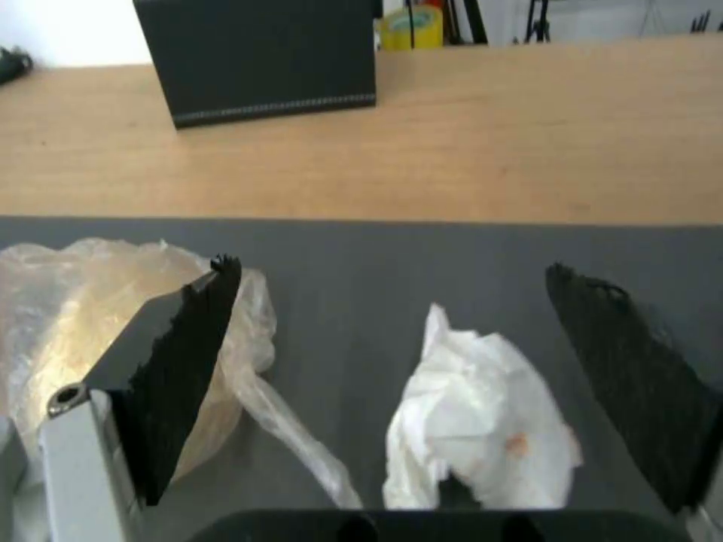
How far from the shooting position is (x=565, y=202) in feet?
0.864

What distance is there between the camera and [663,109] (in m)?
0.332

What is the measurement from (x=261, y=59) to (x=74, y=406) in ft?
0.998

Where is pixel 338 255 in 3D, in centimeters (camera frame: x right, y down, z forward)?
(-1.6, -0.8, 24.2)

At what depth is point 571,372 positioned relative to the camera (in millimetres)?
179

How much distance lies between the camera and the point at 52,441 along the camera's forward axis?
2.48 inches

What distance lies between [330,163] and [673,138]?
0.945 feet

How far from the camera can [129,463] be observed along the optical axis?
0.244 feet

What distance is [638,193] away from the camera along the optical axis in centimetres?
26.6

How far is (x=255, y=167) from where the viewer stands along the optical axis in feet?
1.026

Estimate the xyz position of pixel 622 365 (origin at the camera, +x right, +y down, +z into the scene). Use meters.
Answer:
(0.066, 0.018, 0.093)

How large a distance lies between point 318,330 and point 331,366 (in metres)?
0.022

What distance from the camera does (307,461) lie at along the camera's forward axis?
0.161m

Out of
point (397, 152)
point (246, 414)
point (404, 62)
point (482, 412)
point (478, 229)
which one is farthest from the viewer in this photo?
point (404, 62)

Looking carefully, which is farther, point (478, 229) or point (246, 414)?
point (478, 229)

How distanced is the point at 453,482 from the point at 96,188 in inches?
13.29

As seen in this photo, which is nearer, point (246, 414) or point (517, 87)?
point (246, 414)

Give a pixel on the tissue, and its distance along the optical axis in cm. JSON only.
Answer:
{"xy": [474, 429], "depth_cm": 13.2}
